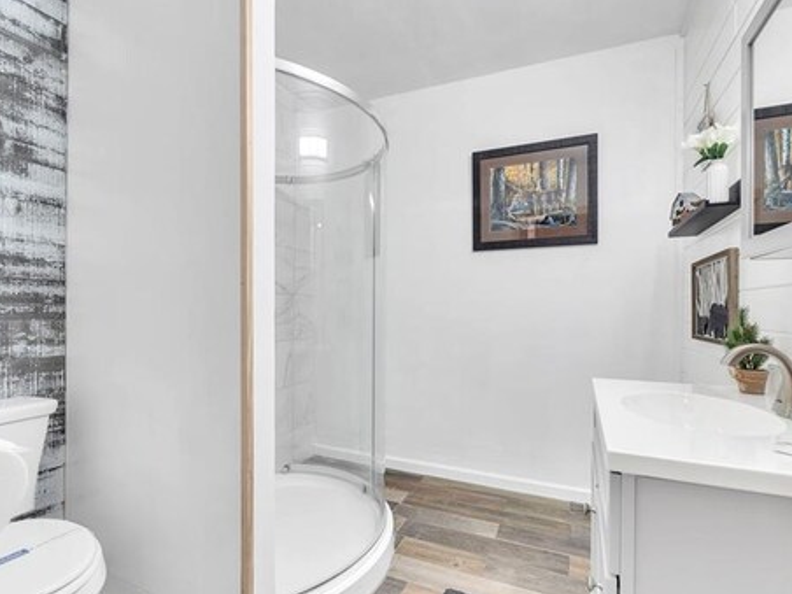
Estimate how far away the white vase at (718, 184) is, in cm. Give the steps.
Edge pixels: (715, 160), (718, 203)
Actual span ~ 15.4 cm
Span in the image = sqrt((718 - 715)**2 + (203 - 160)**2) = 43 px
Focal length ~ 430 px
Depth = focal length * actual span / span in the image = 430 * 15.4 / 43 = 154.0 cm
